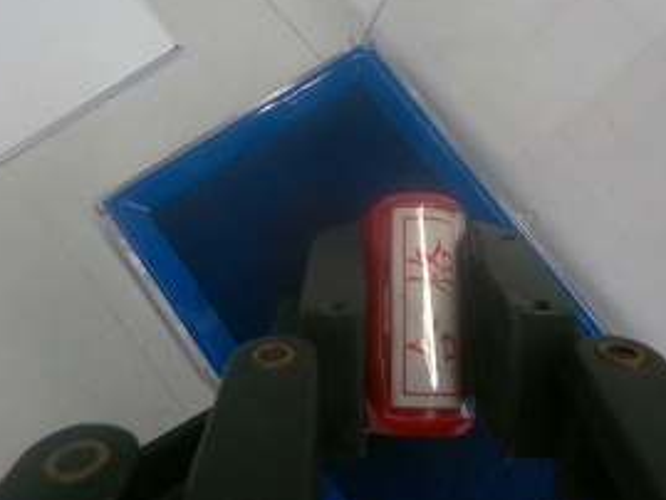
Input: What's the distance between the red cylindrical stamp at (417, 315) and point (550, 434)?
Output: 0.028 meters
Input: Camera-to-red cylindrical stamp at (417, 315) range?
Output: 0.093 meters
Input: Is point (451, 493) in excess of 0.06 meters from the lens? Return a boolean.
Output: true
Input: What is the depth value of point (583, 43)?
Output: 0.171 meters
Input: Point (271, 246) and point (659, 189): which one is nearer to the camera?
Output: point (271, 246)
